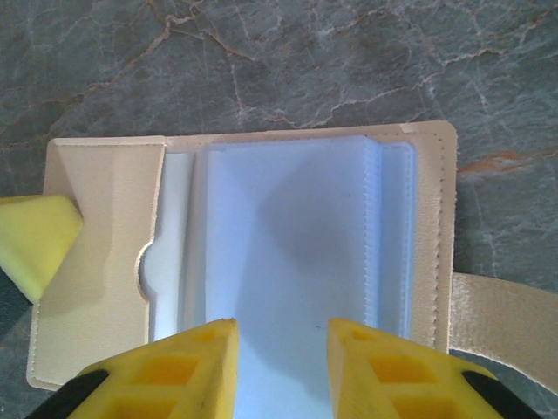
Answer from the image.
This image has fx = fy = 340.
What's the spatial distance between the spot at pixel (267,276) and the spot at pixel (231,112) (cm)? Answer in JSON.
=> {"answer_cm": 6.1}
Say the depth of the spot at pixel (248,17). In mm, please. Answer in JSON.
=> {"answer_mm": 124}
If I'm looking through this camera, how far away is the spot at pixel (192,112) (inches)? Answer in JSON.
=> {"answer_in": 5.2}
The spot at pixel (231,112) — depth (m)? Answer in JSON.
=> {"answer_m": 0.125}
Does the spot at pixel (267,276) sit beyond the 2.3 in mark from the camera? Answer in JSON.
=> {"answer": true}
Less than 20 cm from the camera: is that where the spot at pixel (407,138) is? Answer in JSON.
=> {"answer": true}
